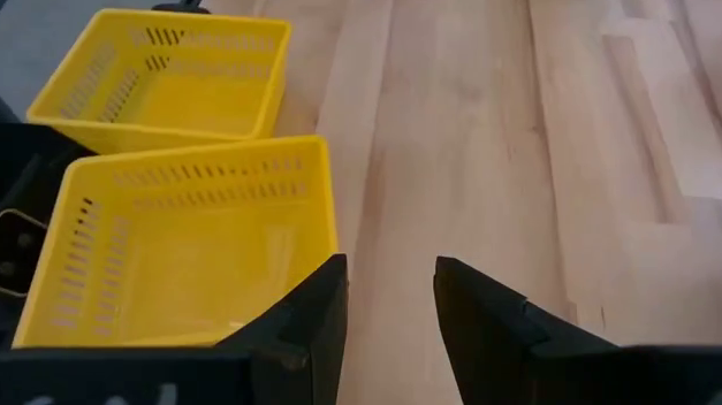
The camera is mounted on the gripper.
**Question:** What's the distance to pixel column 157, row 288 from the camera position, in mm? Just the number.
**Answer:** 234

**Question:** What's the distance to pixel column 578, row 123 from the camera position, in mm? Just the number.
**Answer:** 303

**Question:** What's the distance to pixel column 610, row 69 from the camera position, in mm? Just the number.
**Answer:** 333

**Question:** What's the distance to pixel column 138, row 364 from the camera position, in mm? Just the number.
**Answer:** 34

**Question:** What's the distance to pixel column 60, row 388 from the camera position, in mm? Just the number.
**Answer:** 35

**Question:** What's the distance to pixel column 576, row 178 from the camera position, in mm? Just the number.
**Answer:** 278

